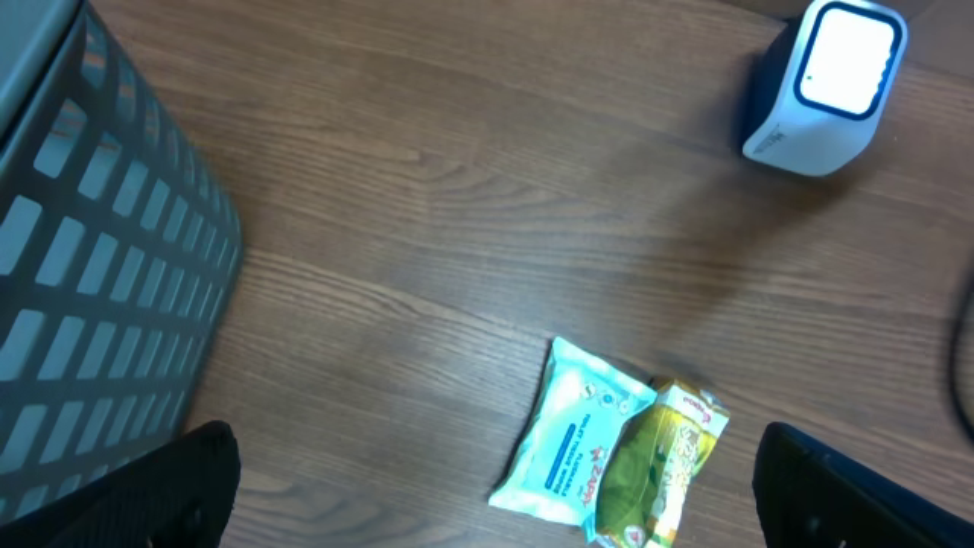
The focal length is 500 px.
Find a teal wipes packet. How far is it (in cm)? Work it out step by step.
Position in the image: (589, 398)
Opposite edges: (544, 518), (606, 363)
Span in pixels = √((606 − 544)² + (518 − 363)²) = 167 px
True span ≈ 12.3 cm
Depth = focal length × true span / span in pixels = 500 × 12.3 / 167 = 36.8 cm
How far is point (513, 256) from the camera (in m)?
0.418
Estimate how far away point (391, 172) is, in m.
0.424
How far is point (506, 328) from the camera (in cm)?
40.5
